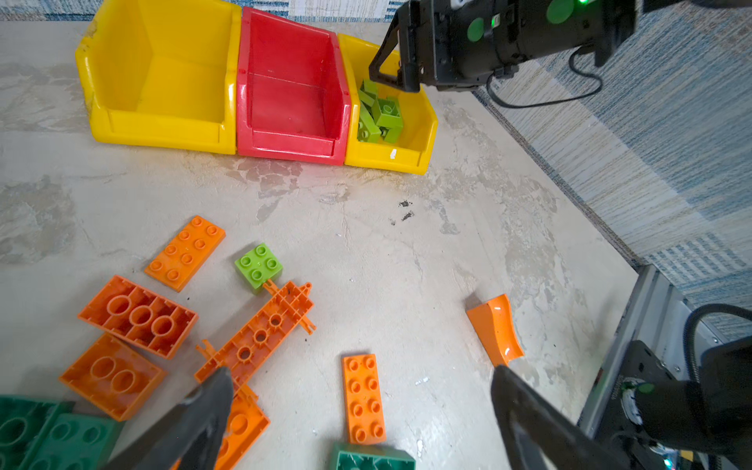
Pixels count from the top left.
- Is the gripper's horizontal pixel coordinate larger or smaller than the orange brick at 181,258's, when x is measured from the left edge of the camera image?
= larger
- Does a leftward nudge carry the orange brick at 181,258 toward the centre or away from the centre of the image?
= away from the centre
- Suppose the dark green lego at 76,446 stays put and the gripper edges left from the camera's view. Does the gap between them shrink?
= yes
